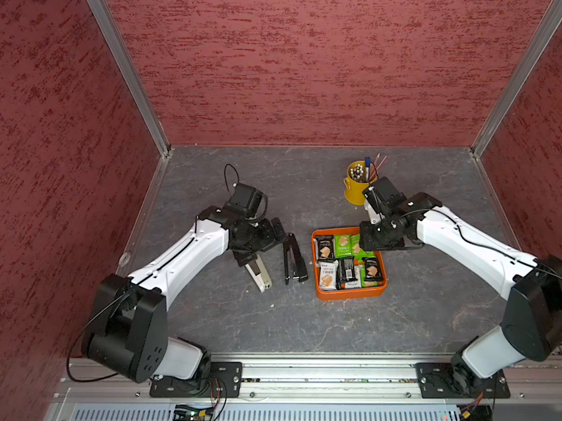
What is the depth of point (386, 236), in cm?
72.3
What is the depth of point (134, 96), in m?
1.060
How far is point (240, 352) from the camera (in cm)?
80.4
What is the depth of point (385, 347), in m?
0.805
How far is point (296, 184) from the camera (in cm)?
113.0
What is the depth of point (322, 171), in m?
1.166
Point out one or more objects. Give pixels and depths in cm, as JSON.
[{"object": "black stapler", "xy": [295, 269], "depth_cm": 90.8}]
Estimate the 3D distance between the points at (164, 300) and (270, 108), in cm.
81.3
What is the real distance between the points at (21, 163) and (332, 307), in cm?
76.3
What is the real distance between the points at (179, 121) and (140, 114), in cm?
12.6
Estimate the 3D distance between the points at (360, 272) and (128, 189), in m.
0.761
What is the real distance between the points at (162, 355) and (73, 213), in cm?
50.4
